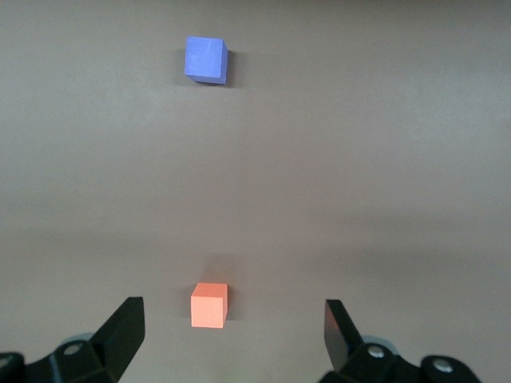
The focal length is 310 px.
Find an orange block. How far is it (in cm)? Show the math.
Pixel: (208, 299)
Endpoints: (209, 283), (209, 327)
Apparent size = 327 - 283 = 44 px
True size ≈ 8.2 cm
Distance from the camera = focal length * true size / apparent size = 310 * 8.2 / 44 = 57.8 cm
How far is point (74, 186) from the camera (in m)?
0.606
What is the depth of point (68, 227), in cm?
62.1
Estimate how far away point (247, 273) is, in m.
0.623
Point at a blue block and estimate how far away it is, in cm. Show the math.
Pixel: (206, 52)
Endpoints: (185, 59), (227, 61)
Apparent size = sqrt((227 - 185)^2 + (61 - 59)^2) = 42 px
True size ≈ 6.8 cm
Distance from the camera = focal length * true size / apparent size = 310 * 6.8 / 42 = 50.2 cm
